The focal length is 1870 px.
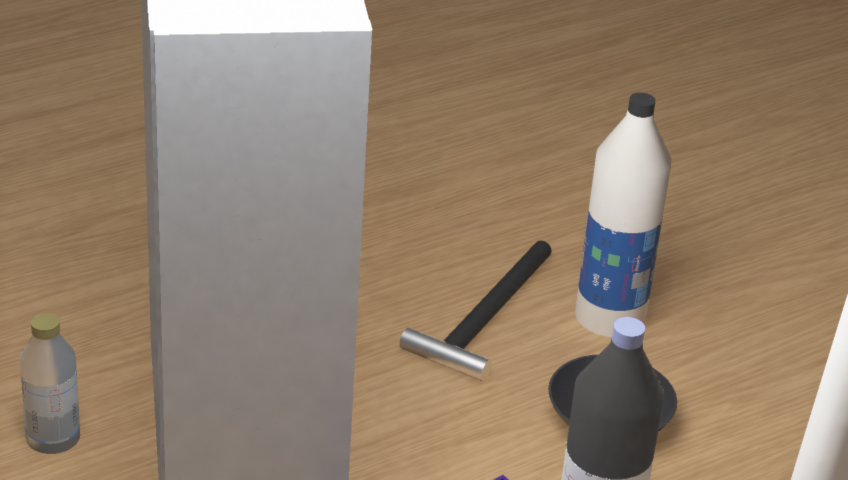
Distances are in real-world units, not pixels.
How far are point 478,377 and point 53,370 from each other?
50.0 centimetres

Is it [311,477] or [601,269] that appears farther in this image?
[601,269]

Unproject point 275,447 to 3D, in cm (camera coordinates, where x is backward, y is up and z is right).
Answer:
(-183.3, -20.3, -14.5)

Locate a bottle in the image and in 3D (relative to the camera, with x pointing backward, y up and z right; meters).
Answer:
[615,411], at (-1.795, -0.165, 0.184)

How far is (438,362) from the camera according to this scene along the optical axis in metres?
2.209

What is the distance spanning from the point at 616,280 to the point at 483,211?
1.013ft

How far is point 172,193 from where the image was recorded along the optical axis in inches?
64.72

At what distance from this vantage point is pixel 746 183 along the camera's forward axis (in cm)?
258.6

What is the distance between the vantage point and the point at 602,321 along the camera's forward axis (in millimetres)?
2272

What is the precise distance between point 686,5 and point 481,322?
0.958m

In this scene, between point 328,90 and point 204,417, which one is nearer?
point 328,90

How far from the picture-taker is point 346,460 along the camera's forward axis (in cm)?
185.7

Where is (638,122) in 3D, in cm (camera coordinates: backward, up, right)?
(-214.0, 13.4, 24.5)

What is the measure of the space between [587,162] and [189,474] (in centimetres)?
95.7

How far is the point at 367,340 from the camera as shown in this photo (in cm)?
224.7

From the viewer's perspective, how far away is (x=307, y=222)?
168.4 cm

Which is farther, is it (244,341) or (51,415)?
(51,415)

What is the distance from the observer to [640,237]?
7.219ft
